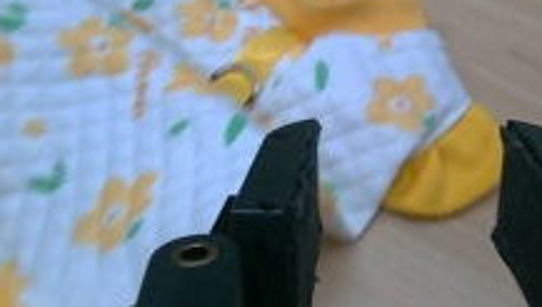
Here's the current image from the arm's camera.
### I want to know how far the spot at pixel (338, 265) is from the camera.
20.4 cm

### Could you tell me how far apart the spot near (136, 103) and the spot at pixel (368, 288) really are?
10.9 cm

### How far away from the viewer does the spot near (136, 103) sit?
21.0 cm

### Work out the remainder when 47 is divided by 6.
The remainder is 5, since 6 times 7 is 42.

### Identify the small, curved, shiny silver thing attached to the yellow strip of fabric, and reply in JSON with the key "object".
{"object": "metal ring"}

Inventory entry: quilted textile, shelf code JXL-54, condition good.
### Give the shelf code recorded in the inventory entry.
The recorded shelf code is JXL-54.

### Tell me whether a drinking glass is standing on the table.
No, there isn't one.

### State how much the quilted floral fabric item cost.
The photo can't show its price.

